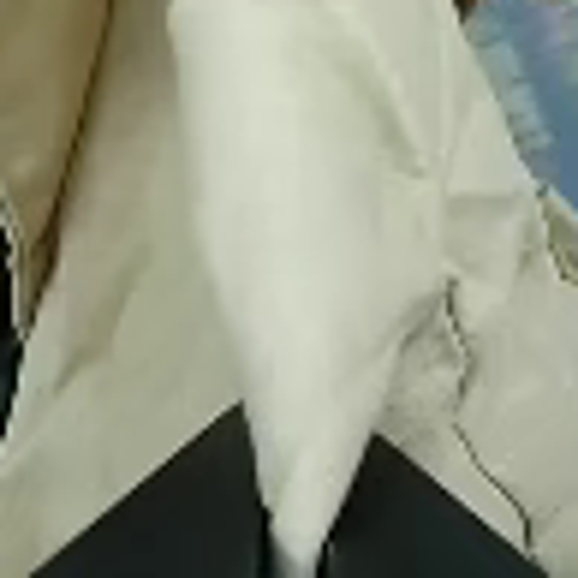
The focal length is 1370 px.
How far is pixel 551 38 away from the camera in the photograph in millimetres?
730

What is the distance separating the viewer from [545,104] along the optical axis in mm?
698

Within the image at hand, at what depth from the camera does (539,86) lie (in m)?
0.71

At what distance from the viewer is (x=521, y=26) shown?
29.30 inches

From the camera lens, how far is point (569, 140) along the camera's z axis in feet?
2.21

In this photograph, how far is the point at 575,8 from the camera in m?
0.74
